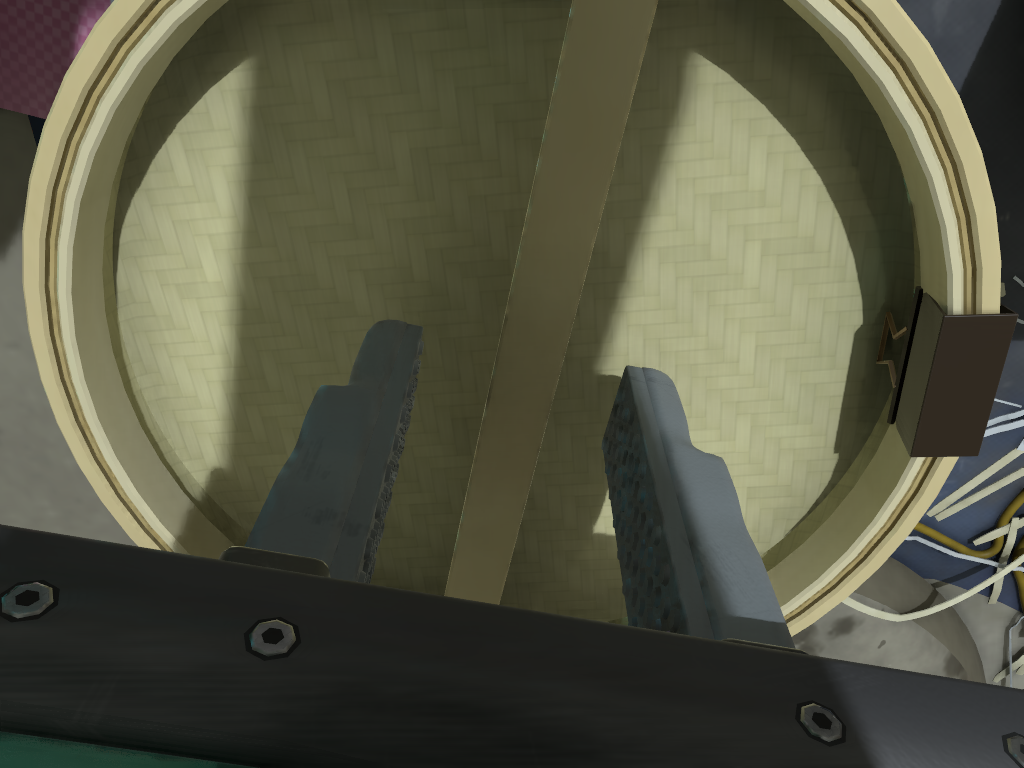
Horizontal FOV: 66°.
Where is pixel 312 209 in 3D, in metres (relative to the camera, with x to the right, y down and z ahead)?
(-0.043, -0.037, 0.169)

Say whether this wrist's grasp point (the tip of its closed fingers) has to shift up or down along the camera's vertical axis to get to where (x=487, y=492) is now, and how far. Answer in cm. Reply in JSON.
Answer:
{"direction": "down", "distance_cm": 2.3}

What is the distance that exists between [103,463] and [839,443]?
171mm

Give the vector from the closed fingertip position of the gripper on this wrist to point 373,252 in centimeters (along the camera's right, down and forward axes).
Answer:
(-3.1, -2.9, 0.8)

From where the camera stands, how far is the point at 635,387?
0.153m

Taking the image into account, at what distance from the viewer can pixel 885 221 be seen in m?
0.165

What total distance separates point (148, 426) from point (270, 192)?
6.8cm

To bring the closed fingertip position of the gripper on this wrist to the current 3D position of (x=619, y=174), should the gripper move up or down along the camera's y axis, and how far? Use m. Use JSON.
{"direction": "up", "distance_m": 0.043}

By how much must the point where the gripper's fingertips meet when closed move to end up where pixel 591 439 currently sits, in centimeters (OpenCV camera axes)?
(1.9, 1.3, 3.0)

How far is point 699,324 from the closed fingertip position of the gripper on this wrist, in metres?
0.046

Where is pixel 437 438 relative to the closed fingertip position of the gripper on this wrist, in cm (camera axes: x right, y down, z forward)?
(-1.9, 1.3, 3.1)

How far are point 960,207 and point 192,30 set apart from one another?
0.140 meters

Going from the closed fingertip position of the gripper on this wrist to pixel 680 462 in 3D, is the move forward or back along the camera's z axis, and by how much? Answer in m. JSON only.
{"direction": "back", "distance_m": 0.034}

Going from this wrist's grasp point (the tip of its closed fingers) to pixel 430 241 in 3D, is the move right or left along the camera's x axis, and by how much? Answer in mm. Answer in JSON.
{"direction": "left", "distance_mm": 18}

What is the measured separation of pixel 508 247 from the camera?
171 millimetres

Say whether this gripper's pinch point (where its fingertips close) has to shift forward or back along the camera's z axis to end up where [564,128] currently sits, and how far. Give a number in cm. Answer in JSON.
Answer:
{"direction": "back", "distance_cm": 3.2}

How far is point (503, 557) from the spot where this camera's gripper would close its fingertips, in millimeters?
41

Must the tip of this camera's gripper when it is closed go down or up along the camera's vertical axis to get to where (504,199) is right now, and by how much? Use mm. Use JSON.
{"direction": "up", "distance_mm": 39}

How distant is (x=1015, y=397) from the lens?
1.309ft

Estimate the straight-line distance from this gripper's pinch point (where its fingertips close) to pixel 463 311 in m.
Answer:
0.025
